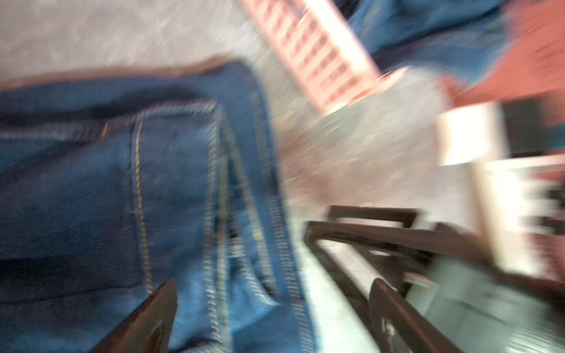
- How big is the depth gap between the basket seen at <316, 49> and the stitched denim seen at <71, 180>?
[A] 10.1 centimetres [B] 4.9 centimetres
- A
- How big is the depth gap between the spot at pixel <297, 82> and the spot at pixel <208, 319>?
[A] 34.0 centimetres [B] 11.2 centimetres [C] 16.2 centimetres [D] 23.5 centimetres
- B
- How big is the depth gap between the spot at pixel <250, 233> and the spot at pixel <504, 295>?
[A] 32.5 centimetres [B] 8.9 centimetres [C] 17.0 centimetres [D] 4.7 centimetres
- B
